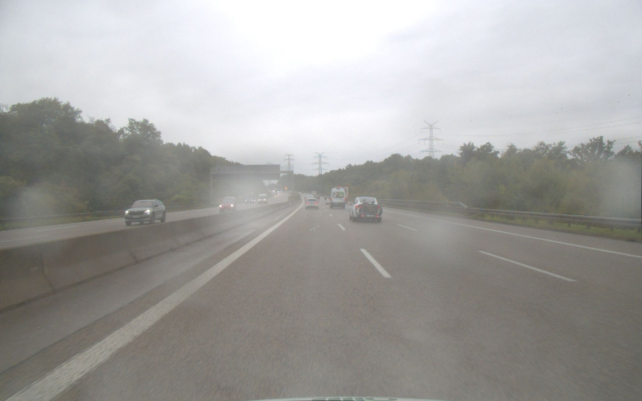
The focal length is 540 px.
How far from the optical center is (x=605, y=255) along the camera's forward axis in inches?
580

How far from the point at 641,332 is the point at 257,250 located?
11.3 meters

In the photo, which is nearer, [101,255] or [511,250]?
[101,255]

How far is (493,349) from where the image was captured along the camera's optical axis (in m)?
5.53

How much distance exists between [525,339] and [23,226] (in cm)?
4240

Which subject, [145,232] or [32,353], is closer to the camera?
[32,353]

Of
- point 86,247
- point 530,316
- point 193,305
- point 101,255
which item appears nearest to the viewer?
point 530,316

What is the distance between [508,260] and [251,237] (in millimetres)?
10743

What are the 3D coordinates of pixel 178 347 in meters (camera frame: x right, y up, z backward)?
(-1.57, -1.51, -5.72)

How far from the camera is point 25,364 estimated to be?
499 cm

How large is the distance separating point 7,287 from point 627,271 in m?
11.5

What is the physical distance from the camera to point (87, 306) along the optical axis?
7773mm

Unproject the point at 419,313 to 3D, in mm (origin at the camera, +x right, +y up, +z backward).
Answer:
(1253, -1494, -7242)

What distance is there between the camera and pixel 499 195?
52177 millimetres

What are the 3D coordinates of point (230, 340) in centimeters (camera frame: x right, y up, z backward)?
(-103, -147, -579)

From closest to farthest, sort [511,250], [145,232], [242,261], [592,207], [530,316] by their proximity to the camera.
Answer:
[530,316], [242,261], [145,232], [511,250], [592,207]

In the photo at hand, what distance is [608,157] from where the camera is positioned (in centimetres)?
3417

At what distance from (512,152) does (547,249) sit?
4682 centimetres

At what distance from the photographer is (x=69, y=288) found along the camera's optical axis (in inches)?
360

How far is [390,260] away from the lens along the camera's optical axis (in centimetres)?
1354

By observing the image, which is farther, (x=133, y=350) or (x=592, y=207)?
(x=592, y=207)

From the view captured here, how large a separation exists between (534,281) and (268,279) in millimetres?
4981

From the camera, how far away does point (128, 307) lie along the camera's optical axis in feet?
24.5
